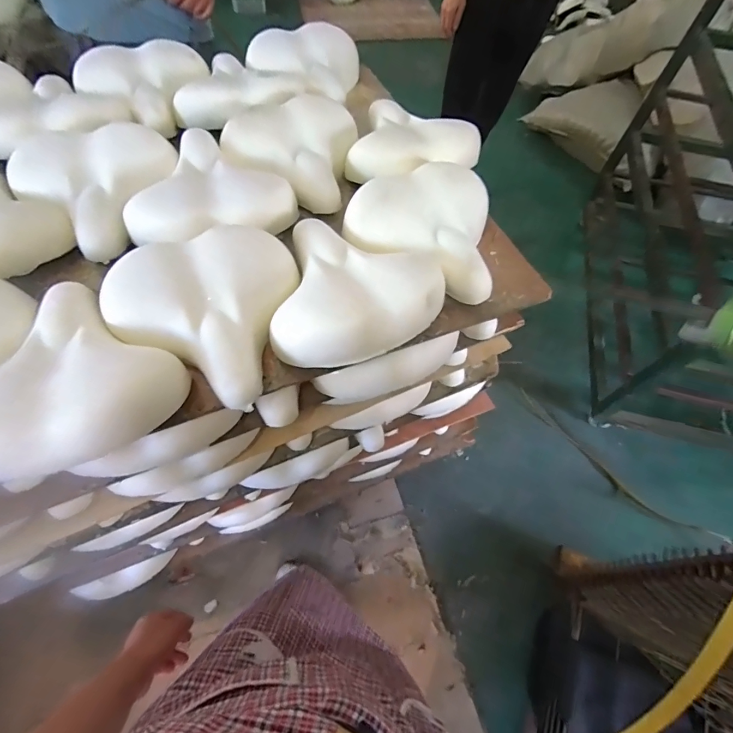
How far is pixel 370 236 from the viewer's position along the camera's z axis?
57.3 centimetres

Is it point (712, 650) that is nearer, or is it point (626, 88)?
point (712, 650)

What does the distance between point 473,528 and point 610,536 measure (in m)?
0.401

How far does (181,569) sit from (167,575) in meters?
0.038

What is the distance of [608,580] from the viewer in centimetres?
86.8

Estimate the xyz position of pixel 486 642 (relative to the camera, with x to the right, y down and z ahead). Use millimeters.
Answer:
(335, 767, 1114)

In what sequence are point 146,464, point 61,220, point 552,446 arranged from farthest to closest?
point 552,446 → point 61,220 → point 146,464

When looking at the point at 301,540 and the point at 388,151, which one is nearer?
the point at 388,151

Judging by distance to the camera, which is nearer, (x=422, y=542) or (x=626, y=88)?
(x=422, y=542)

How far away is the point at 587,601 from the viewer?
934 millimetres

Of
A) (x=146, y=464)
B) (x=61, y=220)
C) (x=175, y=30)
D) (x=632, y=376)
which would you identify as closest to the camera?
(x=146, y=464)

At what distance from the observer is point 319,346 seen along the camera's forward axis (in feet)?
1.599

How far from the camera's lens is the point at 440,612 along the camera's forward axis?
1156 millimetres

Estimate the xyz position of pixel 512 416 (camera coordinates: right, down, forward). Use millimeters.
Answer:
(519, 179, 1424)

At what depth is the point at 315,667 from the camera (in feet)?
1.391

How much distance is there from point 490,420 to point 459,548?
445mm

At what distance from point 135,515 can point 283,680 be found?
463mm

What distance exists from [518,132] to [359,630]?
2.677 metres

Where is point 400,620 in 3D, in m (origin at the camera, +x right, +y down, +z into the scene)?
(0.095, 0.724, 1.139)

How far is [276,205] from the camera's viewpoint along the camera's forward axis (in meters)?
0.601

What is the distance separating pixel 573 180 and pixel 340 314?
90.18 inches

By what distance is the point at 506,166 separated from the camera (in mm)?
2497

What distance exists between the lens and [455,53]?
1465 millimetres
